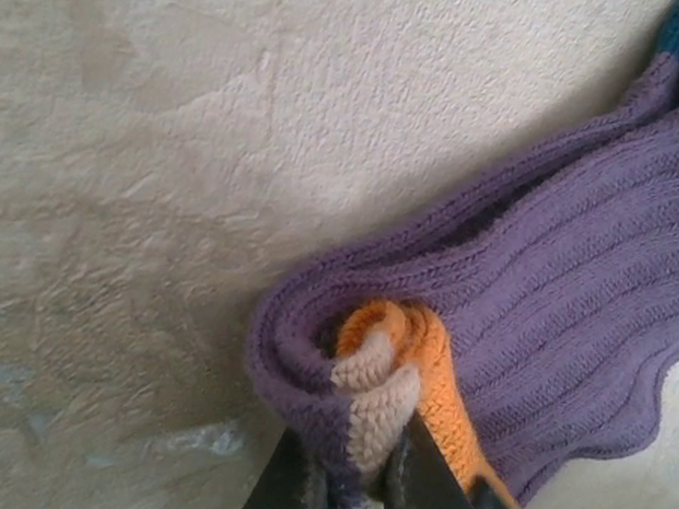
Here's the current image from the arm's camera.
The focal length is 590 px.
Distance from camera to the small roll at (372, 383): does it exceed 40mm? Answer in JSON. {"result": true}
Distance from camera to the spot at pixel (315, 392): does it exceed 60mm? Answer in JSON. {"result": true}
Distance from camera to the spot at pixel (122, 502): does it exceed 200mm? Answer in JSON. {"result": false}
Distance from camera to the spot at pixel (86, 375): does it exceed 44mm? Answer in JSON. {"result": true}
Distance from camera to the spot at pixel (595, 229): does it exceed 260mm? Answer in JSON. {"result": false}
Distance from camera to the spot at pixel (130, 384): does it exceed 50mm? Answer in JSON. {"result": true}
